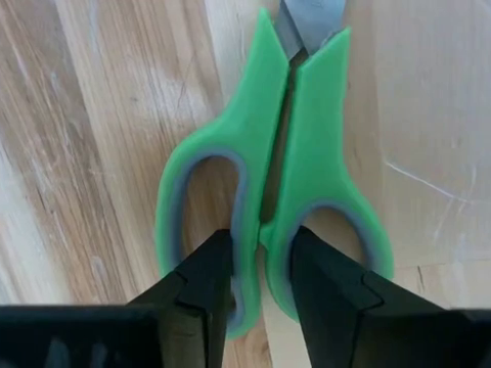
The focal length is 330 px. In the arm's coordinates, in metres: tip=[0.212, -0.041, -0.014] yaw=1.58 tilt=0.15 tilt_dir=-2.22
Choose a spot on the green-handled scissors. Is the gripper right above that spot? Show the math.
Green-handled scissors: pixel (235, 138)
Going straight down, the gripper lands at: (263, 245)
Error right in the image ≈ -0.009 m
Error up in the image ≈ 0.035 m
Image right, in the arm's axes = (cos(yaw), sin(yaw)) = (cos(1.58), sin(1.58)) = (-0.009, 1.000)
Image up, in the arm's axes = (-sin(yaw), cos(yaw)) = (-1.000, -0.009)
Move = error right · image right + error up · image up = -0.009 · (-0.009, 1.000) + 0.035 · (-1.000, -0.009) = (-0.035, -0.009) m
New position = tip + move = (0.212, -0.041) + (-0.035, -0.009) = (0.177, -0.050) m
Length of the move = √((-0.035)² + (-0.009)²) = 0.036 m
Lined up (within 0.02 m)? 0.036 ≥ 0.02, so no
